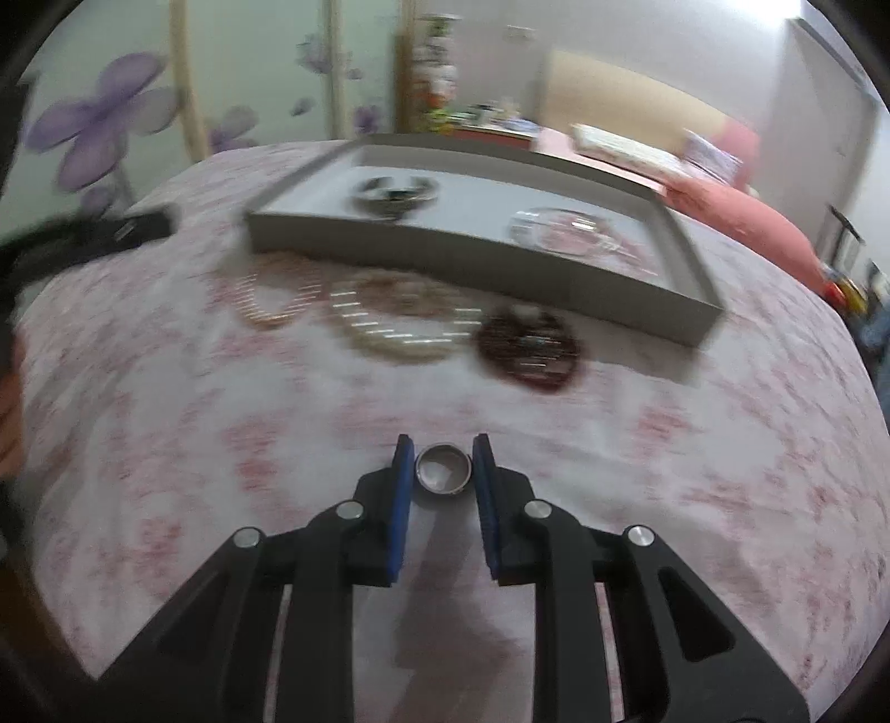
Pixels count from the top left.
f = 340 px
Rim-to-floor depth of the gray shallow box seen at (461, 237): 3.2 cm
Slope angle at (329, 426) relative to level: 0 degrees
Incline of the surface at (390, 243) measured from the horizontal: 86 degrees
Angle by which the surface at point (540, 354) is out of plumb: 73 degrees
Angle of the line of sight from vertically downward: 39 degrees
